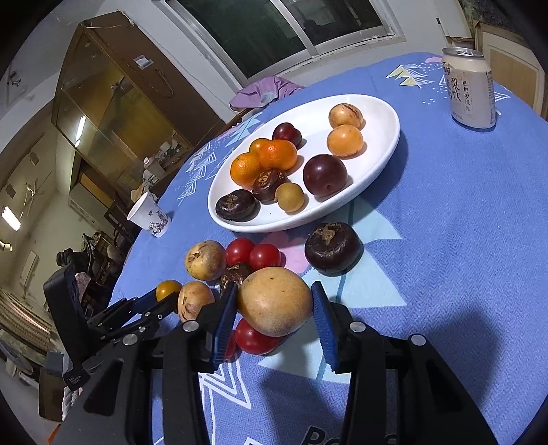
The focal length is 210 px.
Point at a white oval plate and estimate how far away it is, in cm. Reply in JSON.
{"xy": [309, 118], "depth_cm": 29.5}
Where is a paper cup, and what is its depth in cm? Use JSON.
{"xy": [145, 214], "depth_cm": 36.3}
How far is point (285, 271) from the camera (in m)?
0.116
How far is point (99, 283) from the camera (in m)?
2.527
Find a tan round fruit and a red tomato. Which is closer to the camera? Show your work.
Tan round fruit: at (274, 299), depth ~ 10.2 cm
Red tomato: at (265, 255), depth ~ 17.2 cm
Compare the depths: 10.2 < 17.2
Closer to the camera: tan round fruit
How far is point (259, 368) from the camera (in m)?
0.136
